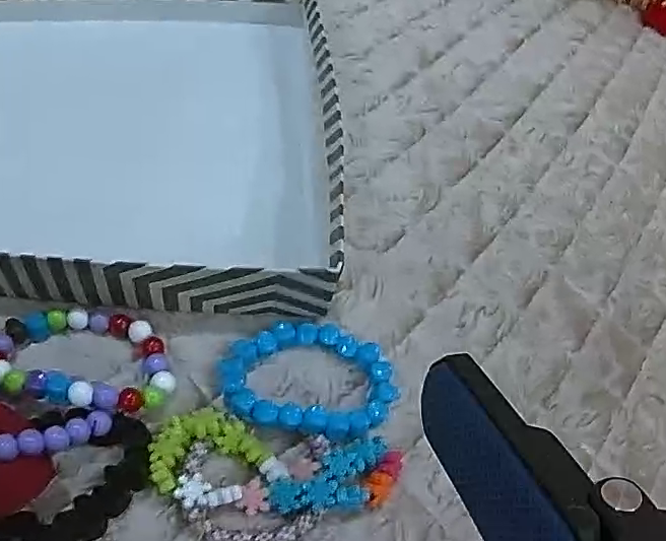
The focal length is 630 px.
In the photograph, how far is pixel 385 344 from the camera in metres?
0.267

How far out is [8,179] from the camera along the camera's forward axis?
28.3 centimetres

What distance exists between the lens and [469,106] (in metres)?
0.367

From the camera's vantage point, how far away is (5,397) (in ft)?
0.705

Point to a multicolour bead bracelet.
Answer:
(85, 366)

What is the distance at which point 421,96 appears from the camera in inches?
14.41

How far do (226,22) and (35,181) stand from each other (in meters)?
0.175

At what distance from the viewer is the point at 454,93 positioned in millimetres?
372

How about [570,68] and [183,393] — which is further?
[570,68]

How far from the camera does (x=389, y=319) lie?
0.275 m

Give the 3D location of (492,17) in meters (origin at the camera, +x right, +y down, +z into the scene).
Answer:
(0.129, -0.180, 0.435)

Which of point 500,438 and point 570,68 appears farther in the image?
point 570,68

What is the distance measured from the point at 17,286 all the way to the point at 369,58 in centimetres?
25.5

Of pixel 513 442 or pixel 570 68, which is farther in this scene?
pixel 570 68

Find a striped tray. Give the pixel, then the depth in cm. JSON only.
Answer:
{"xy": [35, 270], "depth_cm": 22.6}

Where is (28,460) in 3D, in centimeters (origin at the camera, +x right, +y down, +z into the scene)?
(-9.9, 6.9, 19.0)

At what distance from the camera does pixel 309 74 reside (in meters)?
0.359

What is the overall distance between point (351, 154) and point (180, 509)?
199 millimetres

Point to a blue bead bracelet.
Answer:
[309, 382]

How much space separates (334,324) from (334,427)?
0.055 m
